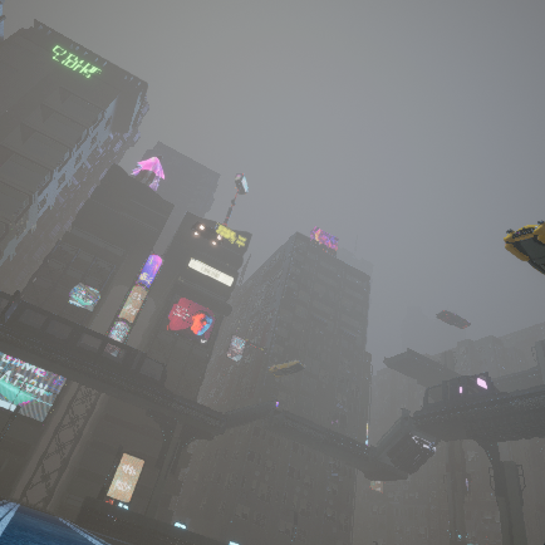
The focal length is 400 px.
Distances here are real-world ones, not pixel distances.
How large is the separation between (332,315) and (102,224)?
41.1m

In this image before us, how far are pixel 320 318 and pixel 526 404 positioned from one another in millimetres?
34585

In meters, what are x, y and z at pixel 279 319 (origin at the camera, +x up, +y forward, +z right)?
(-7.18, 64.85, 0.85)

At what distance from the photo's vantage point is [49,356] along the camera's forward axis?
3905 centimetres

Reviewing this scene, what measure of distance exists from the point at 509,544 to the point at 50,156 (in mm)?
76772

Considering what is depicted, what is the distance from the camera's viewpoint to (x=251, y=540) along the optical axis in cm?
5134

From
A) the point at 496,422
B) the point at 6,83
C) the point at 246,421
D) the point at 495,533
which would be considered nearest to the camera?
the point at 496,422

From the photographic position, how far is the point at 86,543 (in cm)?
1280

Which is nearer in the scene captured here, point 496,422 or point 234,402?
point 496,422

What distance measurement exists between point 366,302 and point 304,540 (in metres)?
39.0

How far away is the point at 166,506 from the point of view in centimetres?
4888

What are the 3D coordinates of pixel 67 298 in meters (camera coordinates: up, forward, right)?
(-3.29, 52.26, -27.40)

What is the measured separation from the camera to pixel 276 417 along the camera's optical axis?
49.1 m

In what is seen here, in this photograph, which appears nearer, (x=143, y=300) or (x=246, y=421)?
(x=246, y=421)

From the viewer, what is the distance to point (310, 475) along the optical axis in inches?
2297

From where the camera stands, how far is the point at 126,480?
1885 inches

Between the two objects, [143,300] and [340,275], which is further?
[340,275]

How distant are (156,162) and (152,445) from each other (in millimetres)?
45259

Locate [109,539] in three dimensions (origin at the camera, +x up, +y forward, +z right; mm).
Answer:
(-22182, 35175, -13788)

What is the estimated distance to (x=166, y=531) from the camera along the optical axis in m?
38.0

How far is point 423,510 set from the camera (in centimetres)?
8645

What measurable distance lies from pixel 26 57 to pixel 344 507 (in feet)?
300

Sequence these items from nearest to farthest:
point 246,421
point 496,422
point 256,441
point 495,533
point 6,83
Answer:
point 496,422, point 246,421, point 256,441, point 6,83, point 495,533
